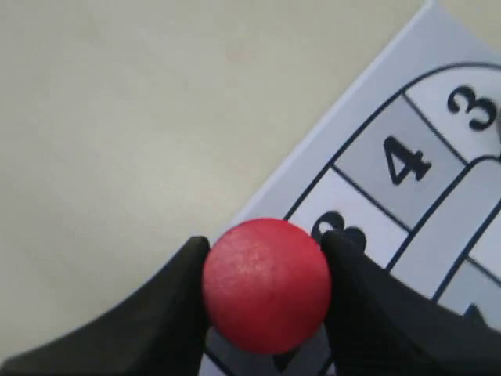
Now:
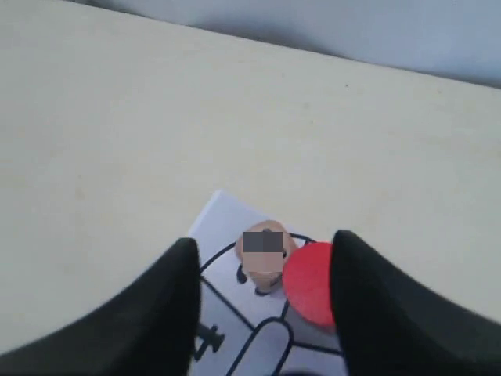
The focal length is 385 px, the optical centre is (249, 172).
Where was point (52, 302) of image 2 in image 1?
[215, 94]
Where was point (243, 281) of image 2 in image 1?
[455, 114]
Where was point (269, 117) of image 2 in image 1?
out of view
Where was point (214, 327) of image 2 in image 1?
[420, 152]
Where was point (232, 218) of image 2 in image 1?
[442, 46]
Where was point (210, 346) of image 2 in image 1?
[412, 173]
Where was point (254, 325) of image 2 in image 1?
[468, 160]
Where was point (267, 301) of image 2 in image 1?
[484, 139]
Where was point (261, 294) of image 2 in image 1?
[477, 130]
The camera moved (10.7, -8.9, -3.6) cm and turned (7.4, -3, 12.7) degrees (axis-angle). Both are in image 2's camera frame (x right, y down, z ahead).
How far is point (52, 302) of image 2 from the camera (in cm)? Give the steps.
Match in image 1: (215, 94)
Lens distortion: small
With the camera's turn undone = (215, 94) rotated by (-7.4, 3, -12.7) degrees = (225, 151)
Shift in x = 225 − 52 = 173 px
Pixels from centre = 225 − 249 = -24 px
Depth = (focal length × move right − pixels from centre × move ahead) / shift = (385 × 10.7 − (-24) × (-3.6)) / 173 = (4119.5 − 86.4) / 173 = 4033.1 / 173 = 23.3 cm
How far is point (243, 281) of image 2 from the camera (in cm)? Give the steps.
Match in image 1: (455, 114)
Lens distortion: small
With the camera's turn undone = (455, 114) rotated by (-7.4, 3, -12.7) degrees = (465, 116)
Shift in x = 465 − 243 = 222 px
Pixels from centre = 465 − 249 = 216 px
Depth = (focal length × move right − pixels from centre × move ahead) / shift = (385 × 10.7 − 216 × (-3.6)) / 222 = (4119.5 − (-777.6)) / 222 = 4897.1 / 222 = 22.1 cm
